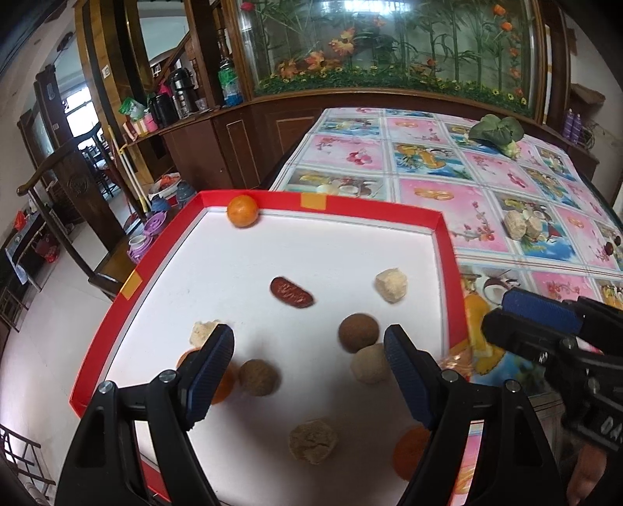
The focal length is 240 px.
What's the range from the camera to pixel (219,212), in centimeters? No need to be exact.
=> 26 cm
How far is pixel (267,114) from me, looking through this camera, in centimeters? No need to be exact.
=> 116 cm
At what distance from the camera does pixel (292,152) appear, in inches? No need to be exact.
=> 15 in
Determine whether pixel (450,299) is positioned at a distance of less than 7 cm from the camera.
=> No
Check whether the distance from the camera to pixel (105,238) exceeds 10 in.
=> Yes
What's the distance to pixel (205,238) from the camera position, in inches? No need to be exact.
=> 9 in
